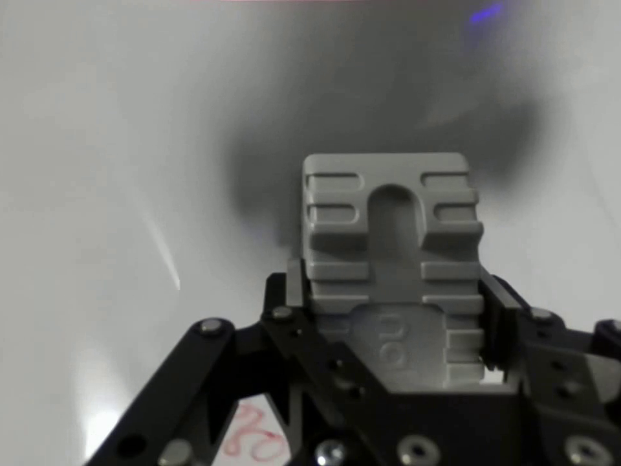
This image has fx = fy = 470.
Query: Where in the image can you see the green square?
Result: Not in this picture
